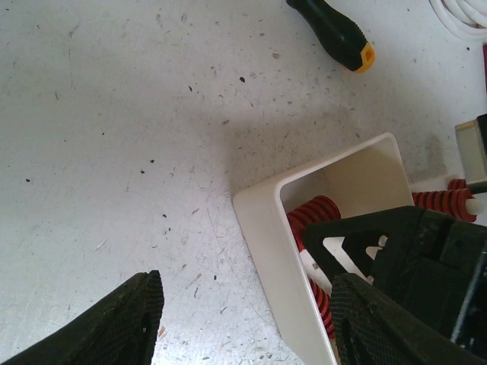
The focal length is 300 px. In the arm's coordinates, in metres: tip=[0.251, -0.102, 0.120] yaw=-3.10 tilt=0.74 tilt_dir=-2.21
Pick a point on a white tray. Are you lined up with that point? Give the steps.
White tray: at (262, 228)
Spot straight below the gripper: (166, 253)
Error right in the image ≈ 0.051 m
Error up in the image ≈ 0.016 m
Image right, in the arm's axes = (cos(yaw), sin(yaw)) = (cos(-3.10), sin(-3.10)) = (-0.999, -0.042)
Image up, in the arm's axes = (-sin(yaw), cos(yaw)) = (0.042, -0.999)
Move = error right × image right + error up × image up = 0.051 × (-0.999, -0.042) + 0.016 × (0.042, -0.999) = (-0.050, -0.018) m
New position = tip + move = (0.251, -0.102) + (-0.050, -0.018) = (0.201, -0.120) m
Length of the move = √((-0.050)² + (-0.018)²) = 0.053 m
Lined up (within 0.02 m)? 0.053 ≥ 0.02, so no
